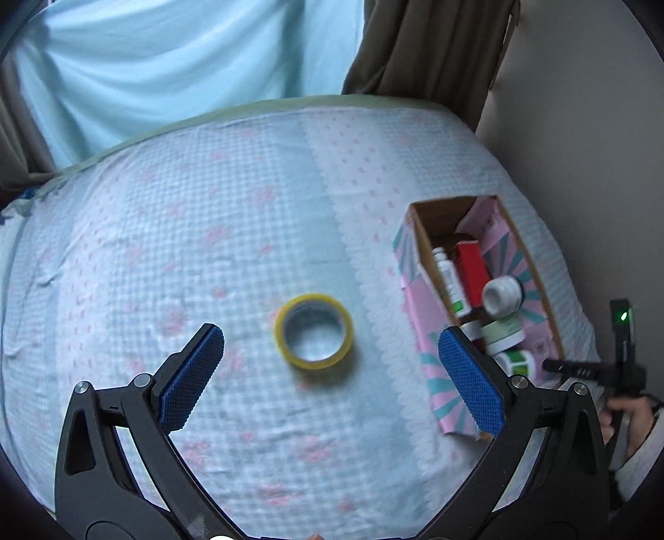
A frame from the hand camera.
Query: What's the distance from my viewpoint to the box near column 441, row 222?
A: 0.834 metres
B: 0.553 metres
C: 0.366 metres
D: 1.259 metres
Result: C
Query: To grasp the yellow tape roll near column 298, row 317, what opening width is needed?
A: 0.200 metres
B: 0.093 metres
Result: B
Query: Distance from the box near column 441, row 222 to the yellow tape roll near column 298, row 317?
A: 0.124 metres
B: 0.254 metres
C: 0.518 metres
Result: B
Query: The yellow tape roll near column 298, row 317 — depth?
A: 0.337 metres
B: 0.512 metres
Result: A
